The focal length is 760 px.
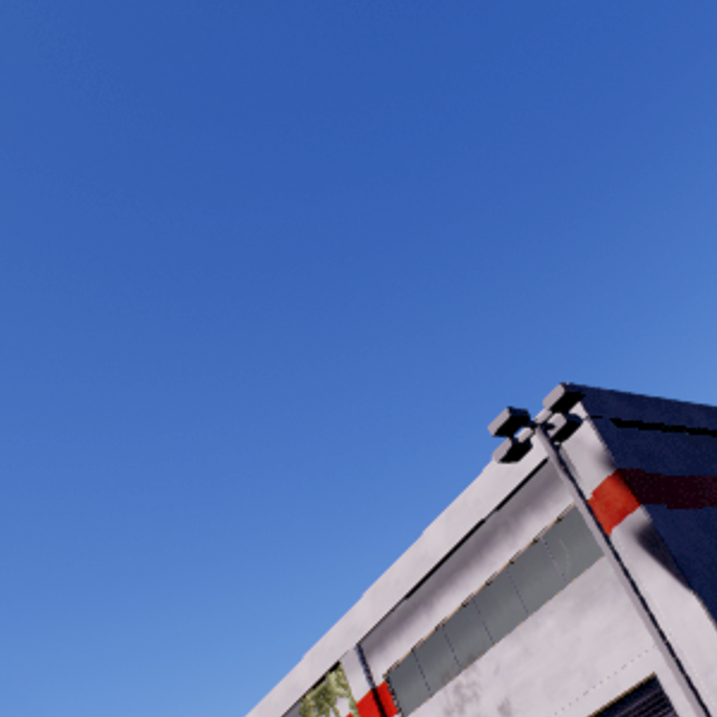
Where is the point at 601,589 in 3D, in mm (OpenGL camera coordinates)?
(5508, -5294, -16127)

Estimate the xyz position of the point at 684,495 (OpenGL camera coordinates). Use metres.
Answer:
(7.90, -3.37, -17.10)

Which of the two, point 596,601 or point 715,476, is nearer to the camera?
point 596,601

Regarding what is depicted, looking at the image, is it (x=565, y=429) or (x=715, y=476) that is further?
(x=715, y=476)

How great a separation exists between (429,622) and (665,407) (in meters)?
8.85

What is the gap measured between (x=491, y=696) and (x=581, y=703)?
296 cm

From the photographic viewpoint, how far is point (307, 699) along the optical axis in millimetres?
24872

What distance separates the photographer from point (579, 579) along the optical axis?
1666cm

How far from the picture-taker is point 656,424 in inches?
728

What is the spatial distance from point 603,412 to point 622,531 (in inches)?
119

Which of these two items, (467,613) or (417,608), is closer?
(467,613)

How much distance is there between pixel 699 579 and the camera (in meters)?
14.4

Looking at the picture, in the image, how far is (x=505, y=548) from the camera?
18.7m

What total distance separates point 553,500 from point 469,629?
4614mm

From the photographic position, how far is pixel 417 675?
2097 centimetres

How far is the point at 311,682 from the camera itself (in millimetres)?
24437

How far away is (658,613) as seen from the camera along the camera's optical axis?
14858 mm

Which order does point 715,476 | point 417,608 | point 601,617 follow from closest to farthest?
1. point 601,617
2. point 715,476
3. point 417,608

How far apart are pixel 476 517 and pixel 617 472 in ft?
14.9

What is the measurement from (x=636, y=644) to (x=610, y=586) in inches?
53.9

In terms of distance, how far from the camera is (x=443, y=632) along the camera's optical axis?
20.3 m

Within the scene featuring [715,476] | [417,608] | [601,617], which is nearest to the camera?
[601,617]

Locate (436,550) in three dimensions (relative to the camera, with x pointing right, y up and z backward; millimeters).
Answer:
(2202, -5383, -20392)
